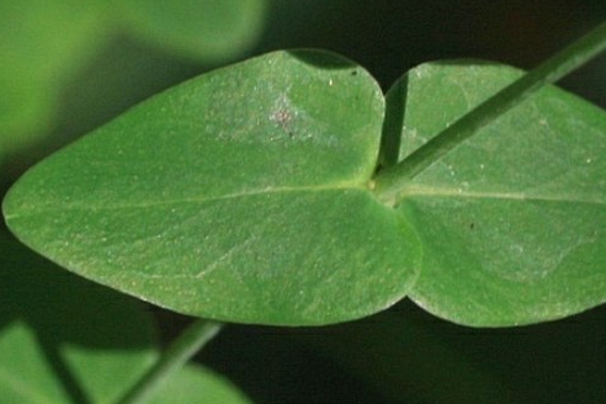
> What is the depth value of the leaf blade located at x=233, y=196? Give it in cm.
Approx. 9.0 cm
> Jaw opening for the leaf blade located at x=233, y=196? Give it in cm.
Approx. 1.1 cm
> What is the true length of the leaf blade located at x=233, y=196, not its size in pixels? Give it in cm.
Approx. 1.7 cm
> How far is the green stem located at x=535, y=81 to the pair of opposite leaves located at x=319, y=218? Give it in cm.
Approx. 1.2 cm
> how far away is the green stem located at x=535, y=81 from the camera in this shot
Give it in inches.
Approx. 3.4 in
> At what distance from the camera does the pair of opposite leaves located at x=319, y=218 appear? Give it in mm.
Approx. 93 mm
